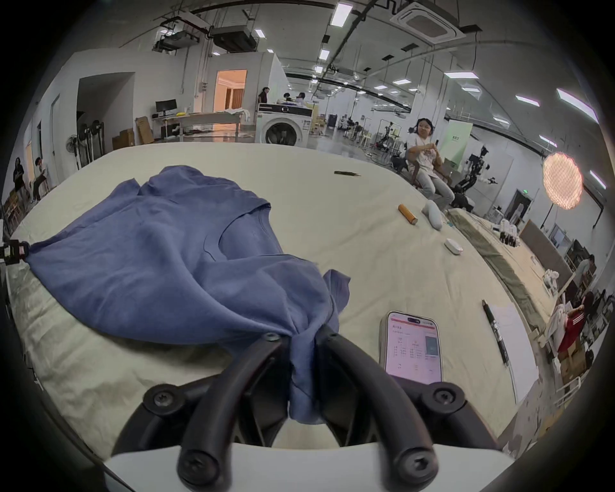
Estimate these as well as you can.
what is distance of the point at (x=368, y=183) to the camera
Report lengths in centimeters. Reply in plain English.
The point at (x=368, y=183) lies at roughly 59.3 cm from the camera.
The point at (x=420, y=268) from the point at (x=368, y=183), distance? Report lengths in centimeters. Reply in plain English.
The actual distance between the point at (x=420, y=268) and the point at (x=368, y=183) is close to 40.5 cm.
Which of the two, the point at (x=349, y=165) or the point at (x=420, y=268), is further from the camera? Reply in plain English.
From the camera's viewpoint, the farther of the point at (x=349, y=165) and the point at (x=420, y=268) is the point at (x=349, y=165).
What's the distance from my viewpoint to the point at (x=233, y=173)? Report lengths in centimeters. Reply in plain English.
The range from the camera to the point at (x=233, y=173) is 45.4 cm.
What's the camera's distance to the point at (x=425, y=341)? Report lengths in centimeters. Reply in plain English.
From the viewpoint of this photo, the point at (x=425, y=341) is 16.6 cm away.
I want to know how far the point at (x=345, y=102) is from the camera. Report lengths in centimeters. Reply in plain English.
The point at (x=345, y=102) sits 557.0 cm from the camera.
